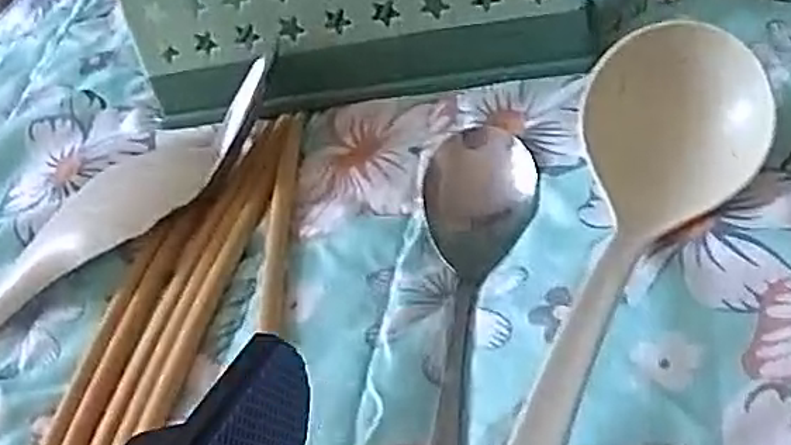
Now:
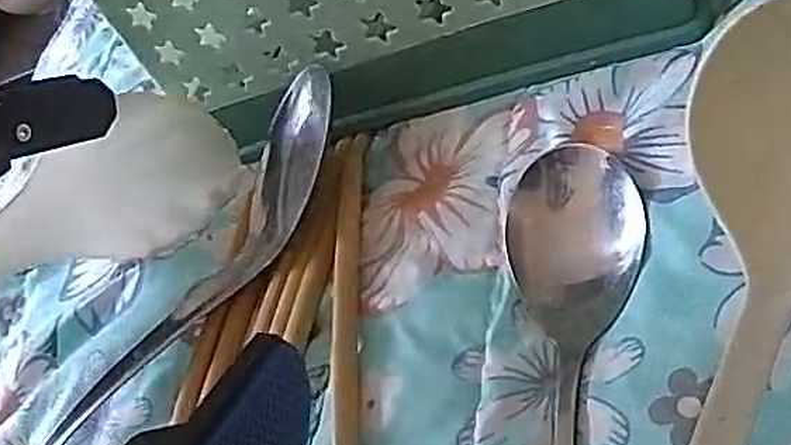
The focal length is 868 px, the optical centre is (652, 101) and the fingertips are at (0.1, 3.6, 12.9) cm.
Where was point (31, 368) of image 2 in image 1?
out of view
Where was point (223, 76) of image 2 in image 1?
[195, 43]
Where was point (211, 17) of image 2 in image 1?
out of view
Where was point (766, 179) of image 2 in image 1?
[636, 157]
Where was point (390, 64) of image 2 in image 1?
[337, 55]
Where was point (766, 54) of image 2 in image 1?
[646, 69]
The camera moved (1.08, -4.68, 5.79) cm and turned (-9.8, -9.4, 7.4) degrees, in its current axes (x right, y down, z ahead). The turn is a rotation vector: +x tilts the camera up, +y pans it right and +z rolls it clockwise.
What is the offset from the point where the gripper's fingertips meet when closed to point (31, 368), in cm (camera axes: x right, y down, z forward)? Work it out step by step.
Same point in image 1: out of view, so can't triangulate
Estimated depth: about 24.2 cm
Right of the camera: about -22.3 cm
Down from the camera: about 9.6 cm
From the fingertips = (right, down, depth) - fingertips = (-22.3, 9.6, 24.2) - (0.1, 3.6, 12.9) = (-22.4, 6.0, 11.3) cm
Is that point where the fingertips would close? no
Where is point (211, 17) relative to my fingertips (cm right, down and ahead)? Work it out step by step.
Same point in image 1: out of view, so can't triangulate
Estimated depth: about 24.7 cm
Right of the camera: about -13.9 cm
Down from the camera: about -2.6 cm
From the fingertips = (right, down, depth) - fingertips = (-13.9, -2.6, 24.7) - (0.1, 3.6, 12.9) = (-14.0, -6.2, 11.8) cm
Is that point where the fingertips would close? no
